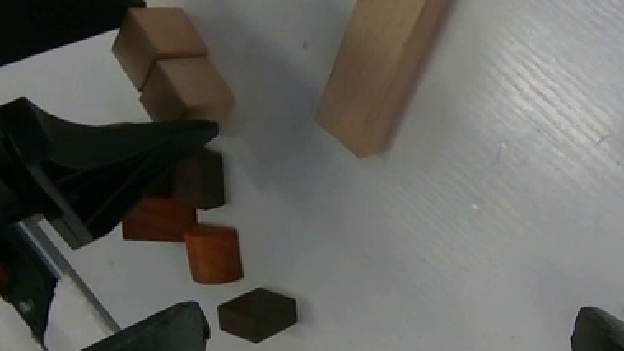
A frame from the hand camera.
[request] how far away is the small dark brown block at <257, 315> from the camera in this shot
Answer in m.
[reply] Approximately 0.329 metres.
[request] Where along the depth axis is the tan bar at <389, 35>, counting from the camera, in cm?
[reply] Approximately 24.6 centimetres.
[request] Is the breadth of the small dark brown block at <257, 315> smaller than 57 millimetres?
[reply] Yep.
